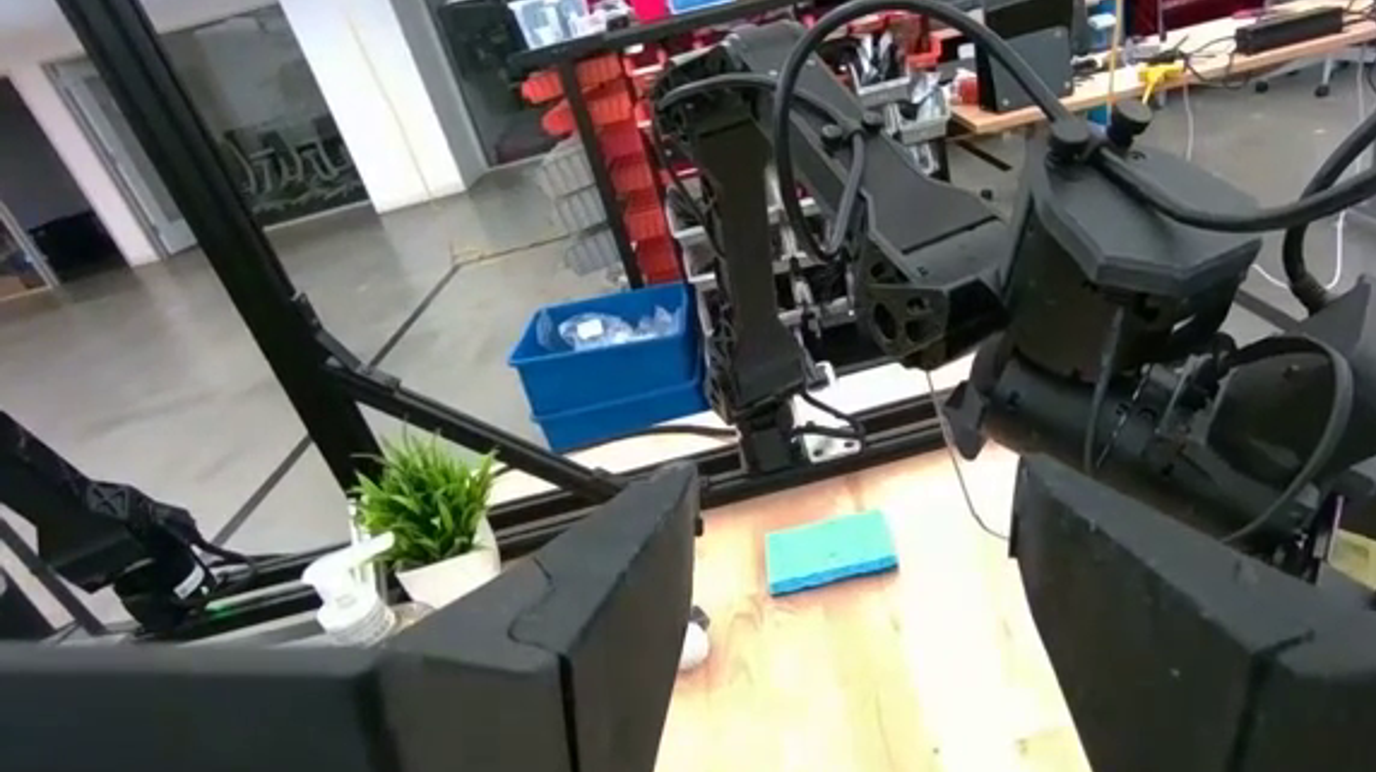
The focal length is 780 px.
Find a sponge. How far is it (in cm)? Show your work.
Pixel: (831, 551)
Endpoints: (766, 566), (890, 537)
Size in pixels = √((890 − 766)² + (566 − 537)²) = 127 px
Real size ≈ 10.4 cm
Distance = focal length × real size / size in pixels = 780 × 10.4 / 127 = 63.9 cm
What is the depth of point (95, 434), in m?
3.810
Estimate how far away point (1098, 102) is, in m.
2.152
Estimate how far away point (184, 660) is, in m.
0.034
